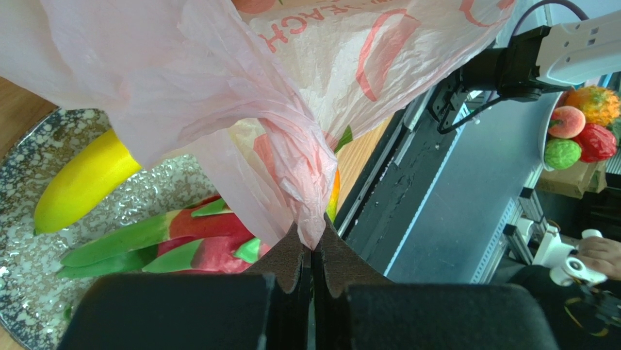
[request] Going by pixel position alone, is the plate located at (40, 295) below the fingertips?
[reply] yep
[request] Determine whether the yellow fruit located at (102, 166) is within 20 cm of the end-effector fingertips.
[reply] yep
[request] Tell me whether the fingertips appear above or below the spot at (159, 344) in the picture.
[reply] above
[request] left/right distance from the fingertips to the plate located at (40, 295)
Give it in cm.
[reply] left 19.9 cm
